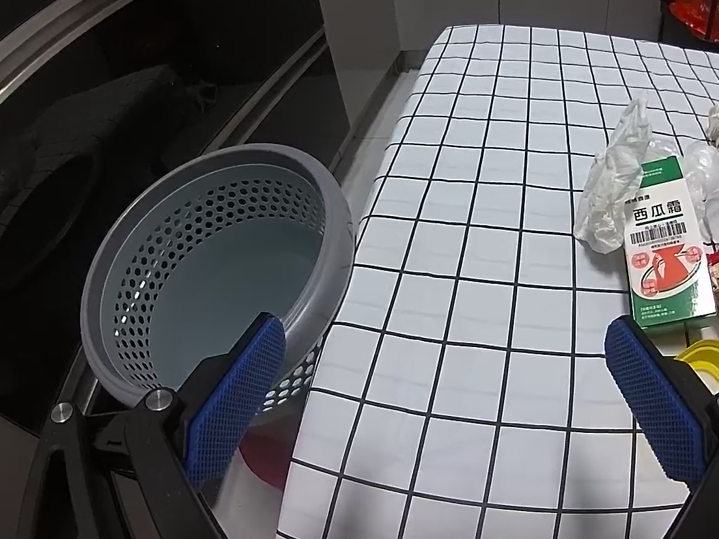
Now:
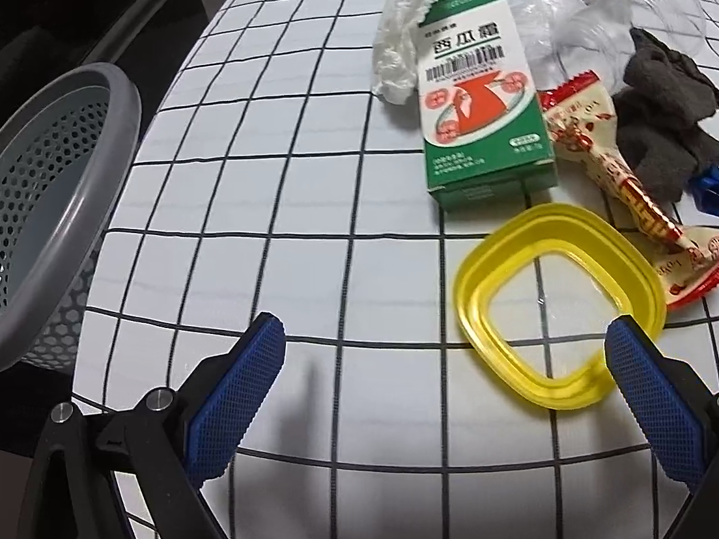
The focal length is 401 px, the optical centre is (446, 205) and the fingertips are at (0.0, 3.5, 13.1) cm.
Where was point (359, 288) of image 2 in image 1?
[580, 392]
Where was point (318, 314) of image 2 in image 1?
[551, 409]
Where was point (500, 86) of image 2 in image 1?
[684, 256]
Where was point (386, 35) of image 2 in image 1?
[606, 205]
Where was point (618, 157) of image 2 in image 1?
out of view
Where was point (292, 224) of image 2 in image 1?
[526, 342]
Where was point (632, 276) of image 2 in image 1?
out of view
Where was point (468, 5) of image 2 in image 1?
[656, 179]
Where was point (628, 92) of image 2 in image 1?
out of view
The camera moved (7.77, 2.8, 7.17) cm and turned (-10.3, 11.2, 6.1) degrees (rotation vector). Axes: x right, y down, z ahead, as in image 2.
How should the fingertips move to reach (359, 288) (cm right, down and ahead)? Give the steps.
Same point in image 1: (580, 392)
Lens distortion: too large to triangulate
Estimated depth ≈ 15.5 cm
Right of the camera ≈ -3.5 cm
Down from the camera ≈ 3.3 cm
Offset = (right, down, depth) - fingertips = (-3.5, 3.3, 15.5) - (0.0, 3.5, 13.1) = (-3.5, -0.2, 2.4) cm
Is that point where the fingertips would close? no
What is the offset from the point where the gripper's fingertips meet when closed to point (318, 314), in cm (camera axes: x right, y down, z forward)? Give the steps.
Same point in image 1: (551, 409)
Lens distortion: too large to triangulate
Estimated depth ≈ 14.7 cm
Right of the camera ≈ -5.0 cm
Down from the camera ≈ 4.3 cm
Offset = (right, down, depth) - fingertips = (-5.0, 4.3, 14.7) - (0.0, 3.5, 13.1) = (-5.0, 0.8, 1.6) cm
Is that point where the fingertips would close? maybe
